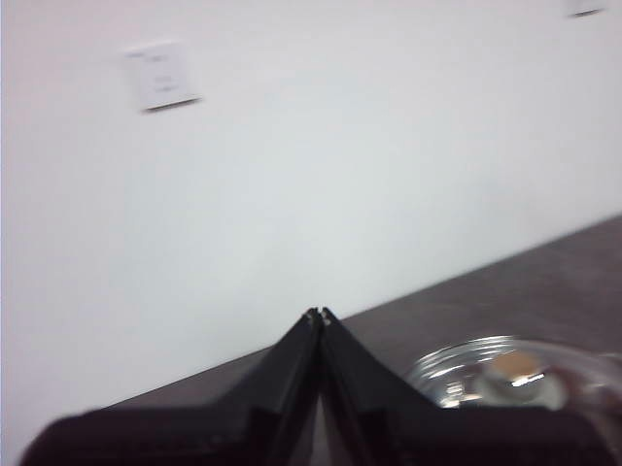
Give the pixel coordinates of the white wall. (340, 175)
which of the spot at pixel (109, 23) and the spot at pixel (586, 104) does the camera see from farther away spot at pixel (586, 104)
